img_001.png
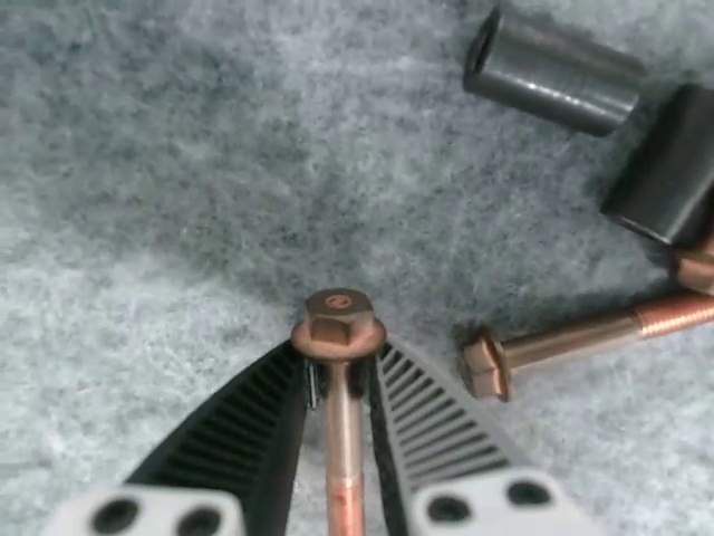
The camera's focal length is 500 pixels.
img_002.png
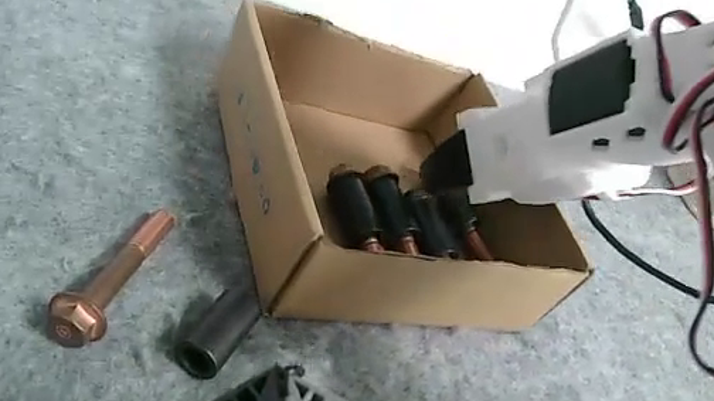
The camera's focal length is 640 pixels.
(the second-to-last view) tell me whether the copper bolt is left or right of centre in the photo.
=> Right
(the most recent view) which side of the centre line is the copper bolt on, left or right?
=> Left
